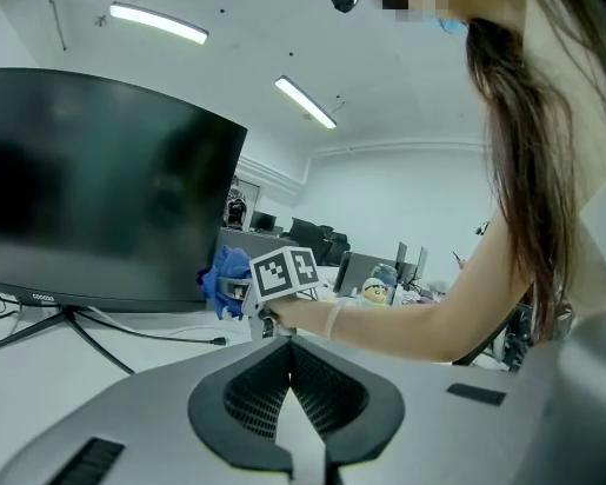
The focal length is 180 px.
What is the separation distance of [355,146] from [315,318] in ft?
11.420

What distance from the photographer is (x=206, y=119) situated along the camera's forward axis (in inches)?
9.25

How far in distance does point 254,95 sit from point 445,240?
12.610 feet

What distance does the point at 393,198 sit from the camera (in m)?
2.756

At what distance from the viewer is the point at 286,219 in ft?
13.392

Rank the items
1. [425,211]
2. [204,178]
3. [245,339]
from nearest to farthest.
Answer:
1. [204,178]
2. [245,339]
3. [425,211]

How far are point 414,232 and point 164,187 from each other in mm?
2984

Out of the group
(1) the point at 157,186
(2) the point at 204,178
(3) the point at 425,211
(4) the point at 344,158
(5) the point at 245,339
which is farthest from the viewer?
(4) the point at 344,158

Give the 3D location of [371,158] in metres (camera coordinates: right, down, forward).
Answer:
(1.260, -1.539, 3.037)

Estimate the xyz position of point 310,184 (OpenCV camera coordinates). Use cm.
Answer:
(16.6, -129.7, 387.4)

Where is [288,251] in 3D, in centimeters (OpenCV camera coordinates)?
(-1.9, 1.2, 24.0)

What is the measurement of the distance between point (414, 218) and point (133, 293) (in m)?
3.091

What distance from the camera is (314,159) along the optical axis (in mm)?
3857

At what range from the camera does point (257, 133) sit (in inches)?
120.98

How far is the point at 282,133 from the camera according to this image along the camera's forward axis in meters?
3.415

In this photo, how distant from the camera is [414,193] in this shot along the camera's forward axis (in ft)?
8.351

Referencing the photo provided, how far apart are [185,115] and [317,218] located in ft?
11.514

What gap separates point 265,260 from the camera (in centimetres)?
24.9

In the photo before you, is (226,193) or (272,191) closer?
(226,193)

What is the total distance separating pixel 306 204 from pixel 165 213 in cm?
374.7

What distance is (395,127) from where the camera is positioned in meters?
2.705

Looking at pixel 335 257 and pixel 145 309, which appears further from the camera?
pixel 335 257
